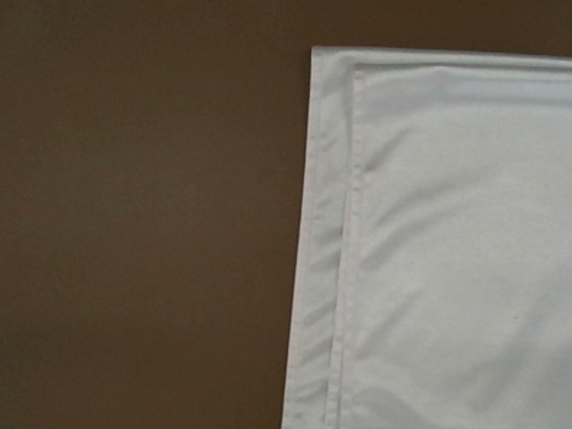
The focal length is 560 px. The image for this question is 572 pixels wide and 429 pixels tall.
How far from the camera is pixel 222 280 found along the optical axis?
0.554 meters

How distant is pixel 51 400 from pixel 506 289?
0.462 m

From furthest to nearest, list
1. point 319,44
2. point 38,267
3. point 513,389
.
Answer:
point 38,267, point 319,44, point 513,389

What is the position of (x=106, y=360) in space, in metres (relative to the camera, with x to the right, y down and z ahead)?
(-0.177, 0.145, 0.571)

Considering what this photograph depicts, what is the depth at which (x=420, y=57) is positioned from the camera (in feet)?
1.719

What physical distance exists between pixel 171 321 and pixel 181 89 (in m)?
0.226

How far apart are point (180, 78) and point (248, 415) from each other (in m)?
0.334

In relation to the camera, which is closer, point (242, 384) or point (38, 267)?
point (242, 384)

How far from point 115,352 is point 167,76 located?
0.907ft

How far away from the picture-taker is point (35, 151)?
591mm

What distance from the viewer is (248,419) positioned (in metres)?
0.545

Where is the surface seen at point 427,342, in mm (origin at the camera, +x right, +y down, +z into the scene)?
(135, 122, 516)

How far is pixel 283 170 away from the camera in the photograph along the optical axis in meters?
0.547

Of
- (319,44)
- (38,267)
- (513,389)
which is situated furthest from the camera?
(38,267)

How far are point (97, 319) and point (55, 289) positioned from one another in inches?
2.06

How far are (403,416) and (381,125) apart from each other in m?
0.278

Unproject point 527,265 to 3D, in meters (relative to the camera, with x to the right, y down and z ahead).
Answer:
(0.226, 0.048, 0.502)

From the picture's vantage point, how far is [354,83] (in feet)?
1.748

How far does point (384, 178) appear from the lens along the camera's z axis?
0.527 m

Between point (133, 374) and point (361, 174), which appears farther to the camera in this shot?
point (133, 374)

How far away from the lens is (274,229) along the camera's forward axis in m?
0.546

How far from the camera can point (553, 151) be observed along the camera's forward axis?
1.643 ft
